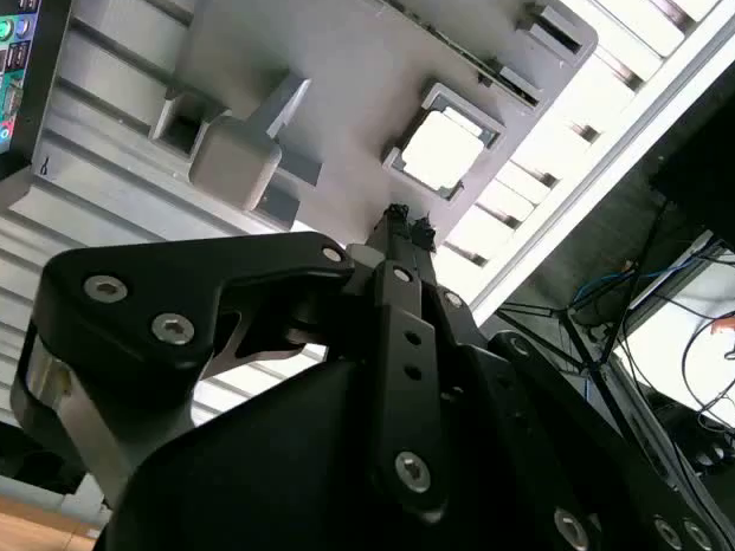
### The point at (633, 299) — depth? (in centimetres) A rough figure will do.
119 centimetres

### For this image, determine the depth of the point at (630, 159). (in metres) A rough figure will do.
0.33 metres

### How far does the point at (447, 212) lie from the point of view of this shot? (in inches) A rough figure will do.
14 inches

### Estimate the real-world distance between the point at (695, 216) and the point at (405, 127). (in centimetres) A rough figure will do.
103 centimetres

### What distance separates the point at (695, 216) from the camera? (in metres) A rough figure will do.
1.05 metres

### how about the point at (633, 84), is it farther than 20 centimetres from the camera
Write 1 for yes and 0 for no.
1

